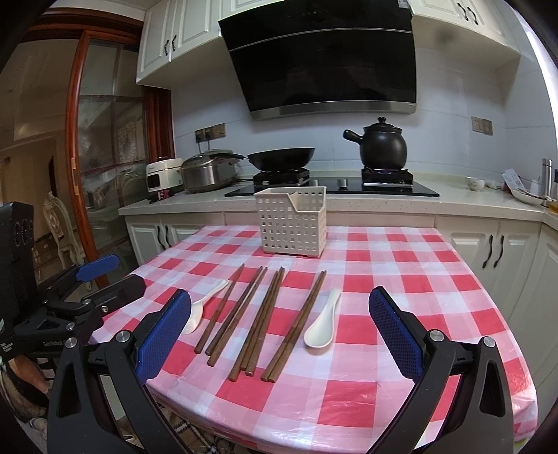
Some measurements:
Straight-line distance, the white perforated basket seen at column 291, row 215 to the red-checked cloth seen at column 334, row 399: 36.1 cm.
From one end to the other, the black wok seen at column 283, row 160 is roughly 26.2 cm.
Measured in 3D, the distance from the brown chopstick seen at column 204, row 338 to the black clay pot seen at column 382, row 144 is 82.3 cm.
